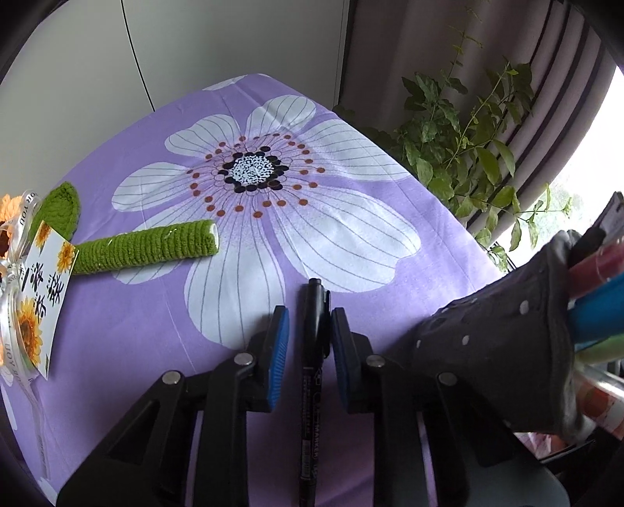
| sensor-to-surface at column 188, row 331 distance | 12 centimetres |
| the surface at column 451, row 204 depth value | 44 centimetres |
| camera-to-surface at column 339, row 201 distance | 16 centimetres |
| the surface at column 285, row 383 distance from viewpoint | 11 centimetres |
